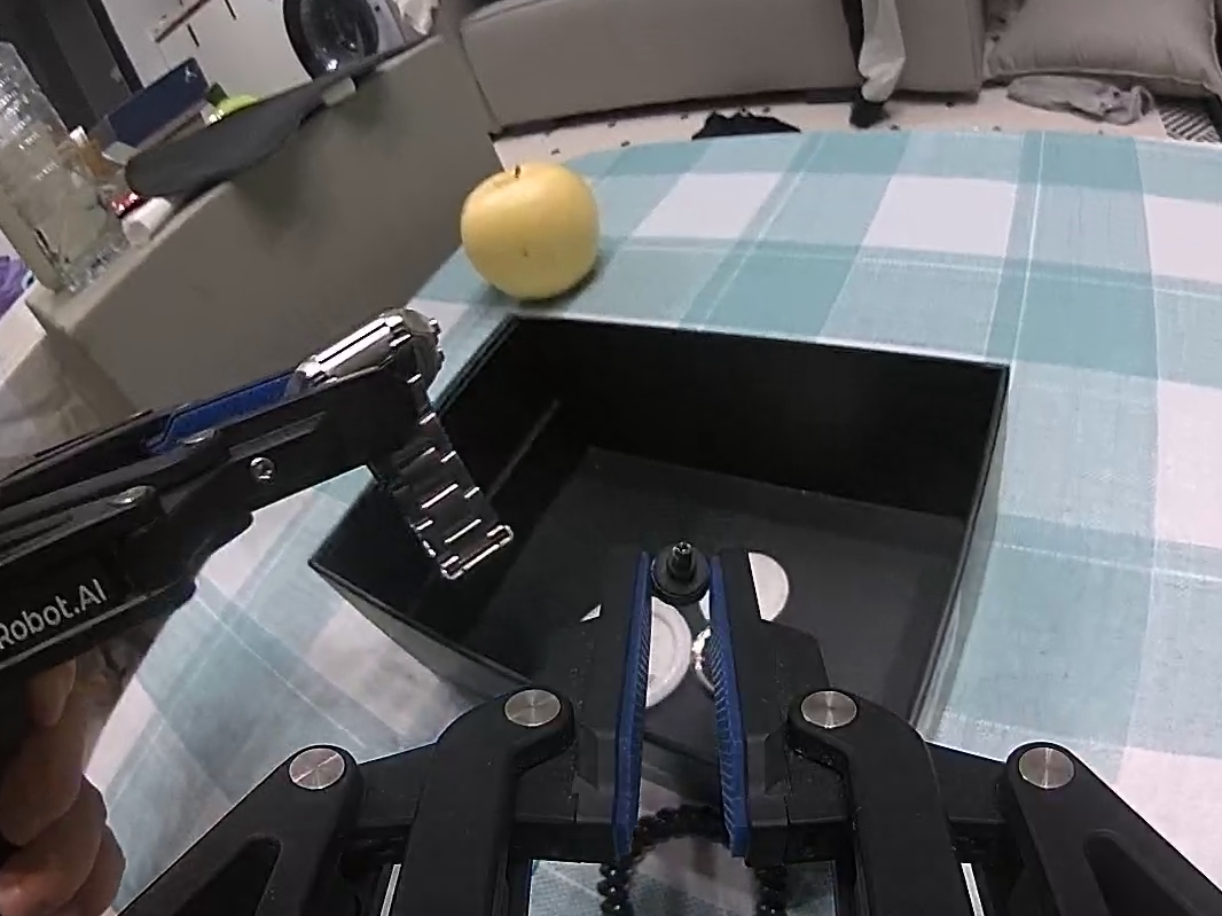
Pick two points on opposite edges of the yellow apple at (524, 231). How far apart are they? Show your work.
Actual size ≈ 7.5 cm
Endpoints: (461, 231), (598, 231)
Apparent size = 598 - 461 = 137 px
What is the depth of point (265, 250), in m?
0.394
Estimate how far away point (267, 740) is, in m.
0.226
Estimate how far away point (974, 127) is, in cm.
112.4
